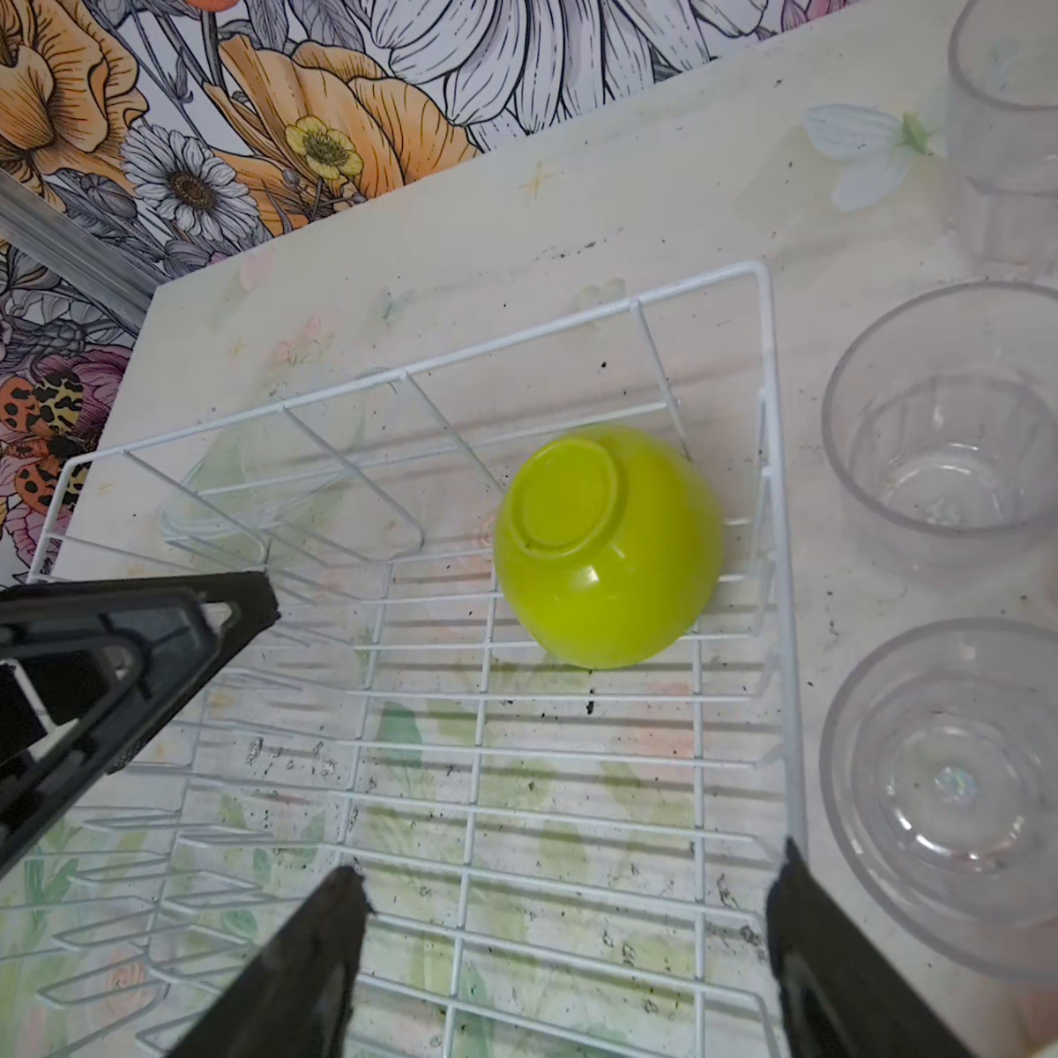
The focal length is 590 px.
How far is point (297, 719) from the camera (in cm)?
38.9
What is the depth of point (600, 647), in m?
0.259
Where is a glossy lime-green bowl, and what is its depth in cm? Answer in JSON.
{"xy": [607, 538], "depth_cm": 23.8}
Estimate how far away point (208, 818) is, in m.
0.397
